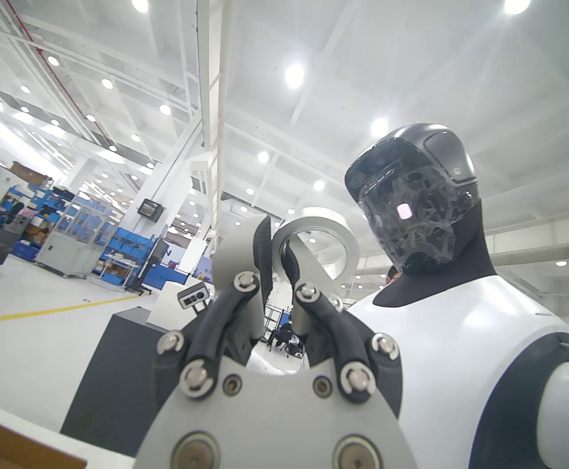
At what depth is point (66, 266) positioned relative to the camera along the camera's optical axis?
462.9 cm

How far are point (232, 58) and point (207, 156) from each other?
2.412 metres

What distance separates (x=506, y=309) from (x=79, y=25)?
644.9 centimetres

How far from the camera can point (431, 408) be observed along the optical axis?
0.605 feet

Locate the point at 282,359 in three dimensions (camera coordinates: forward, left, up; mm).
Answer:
(4833, -127, -2823)

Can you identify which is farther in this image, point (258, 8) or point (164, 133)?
point (164, 133)

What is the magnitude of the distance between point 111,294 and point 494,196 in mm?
9223

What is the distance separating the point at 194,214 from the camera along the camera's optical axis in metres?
7.566

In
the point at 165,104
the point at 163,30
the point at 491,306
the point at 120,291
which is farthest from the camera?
the point at 120,291

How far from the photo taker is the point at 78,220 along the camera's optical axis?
15.912 ft

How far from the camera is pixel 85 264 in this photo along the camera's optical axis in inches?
199.97

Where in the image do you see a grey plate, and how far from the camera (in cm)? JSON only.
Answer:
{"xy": [275, 427], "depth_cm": 5.0}

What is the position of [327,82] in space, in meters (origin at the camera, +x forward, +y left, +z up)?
(3.471, -0.845, 2.599)

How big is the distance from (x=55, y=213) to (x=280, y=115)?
18.752 feet

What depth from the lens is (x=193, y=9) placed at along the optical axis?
283.6 cm

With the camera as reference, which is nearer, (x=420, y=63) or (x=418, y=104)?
(x=420, y=63)

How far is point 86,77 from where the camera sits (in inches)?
172.78

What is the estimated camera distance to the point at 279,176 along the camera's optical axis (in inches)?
231.92
